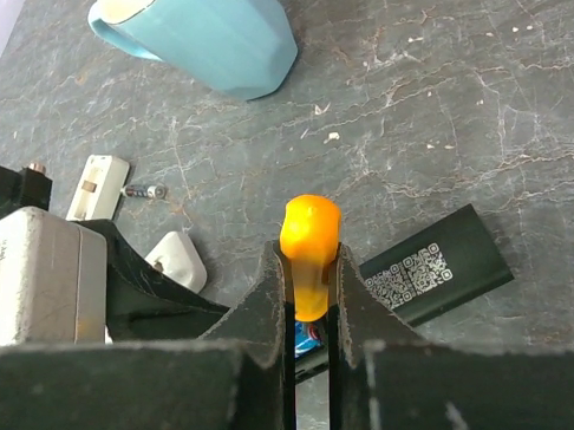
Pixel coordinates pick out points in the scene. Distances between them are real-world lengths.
**Question:** Tell me how far it is between the spot at (12,395) and the spot at (232,137). Answer in a sentence.
**Answer:** My estimate is 314 millimeters.

**Question:** Distance between the spot at (353,117) and the spot at (454,273) please
Tell me briefly.
**Answer:** Roughly 120 millimeters.

**Question:** Depth reading at the spot at (353,117)? Answer in a sentence.
**Answer:** I'd estimate 280 millimeters.

